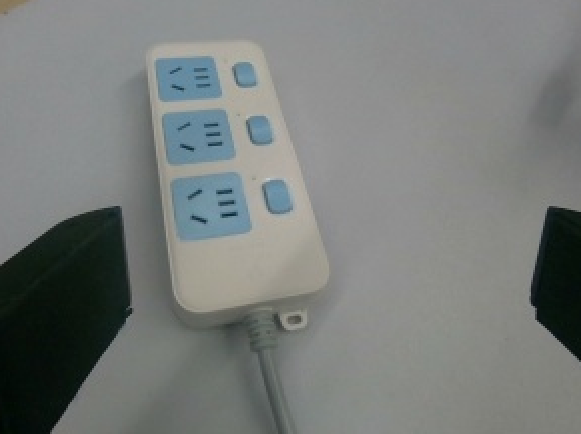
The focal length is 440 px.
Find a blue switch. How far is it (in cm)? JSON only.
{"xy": [245, 69], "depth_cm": 25.6}
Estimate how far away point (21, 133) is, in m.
0.244
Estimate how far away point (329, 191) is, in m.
0.259
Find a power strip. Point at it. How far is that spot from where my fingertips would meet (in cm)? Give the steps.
Where the fingertips would meet: pixel (327, 223), depth: about 11.4 cm
Power strip: pixel (245, 245), depth: about 20.1 cm
Forward = object depth - fingertip depth = 20.1 - 11.4 = 8.7 cm
Right of the fingertips: about -3.0 cm
Down from the fingertips: about 1.6 cm
Straight-line distance = sqrt(forward^2 + right^2 + down^2) = sqrt(8.7^2 + (-3.0)^2 + 1.6^2) = 9.3 cm
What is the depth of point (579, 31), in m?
0.389
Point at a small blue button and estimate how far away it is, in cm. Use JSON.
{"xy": [279, 205], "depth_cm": 21.4}
